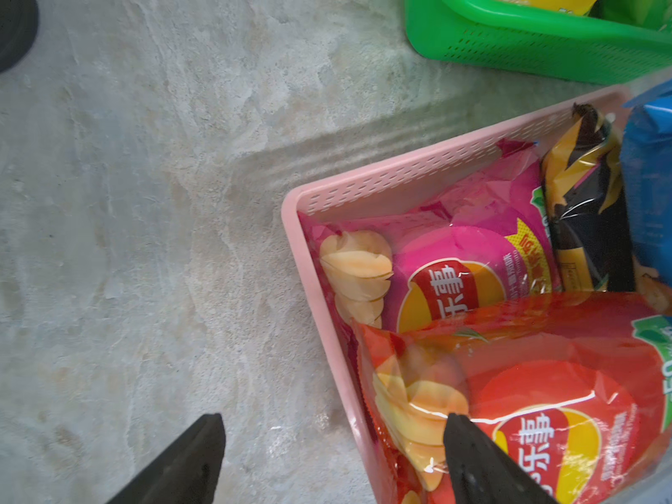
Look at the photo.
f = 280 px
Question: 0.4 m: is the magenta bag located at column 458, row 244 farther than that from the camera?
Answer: No.

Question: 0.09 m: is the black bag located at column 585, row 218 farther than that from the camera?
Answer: Yes.

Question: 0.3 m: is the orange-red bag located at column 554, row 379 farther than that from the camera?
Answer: No.

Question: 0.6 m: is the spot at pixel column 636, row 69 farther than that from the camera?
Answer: No.

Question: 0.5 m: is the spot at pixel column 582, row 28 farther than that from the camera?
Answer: No.

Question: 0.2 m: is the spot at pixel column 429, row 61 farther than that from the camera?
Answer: Yes.

